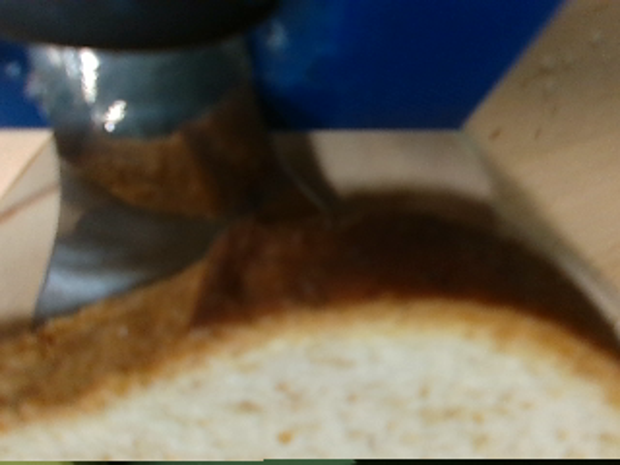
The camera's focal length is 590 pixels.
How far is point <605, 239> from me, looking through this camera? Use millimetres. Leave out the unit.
101
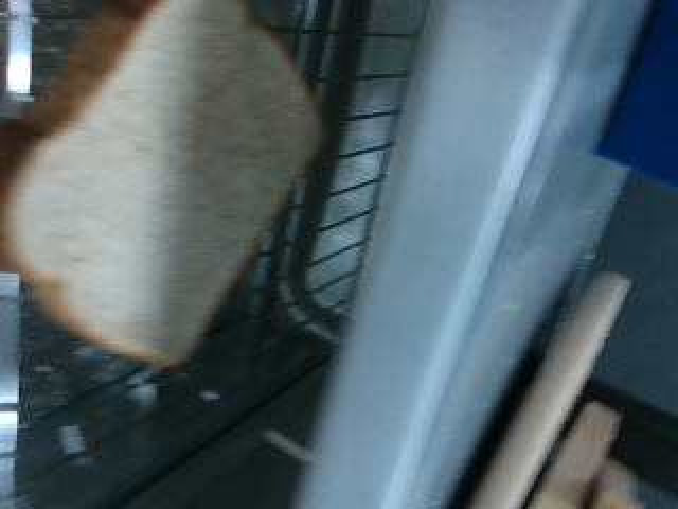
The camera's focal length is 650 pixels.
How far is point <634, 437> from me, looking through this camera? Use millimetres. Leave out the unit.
294
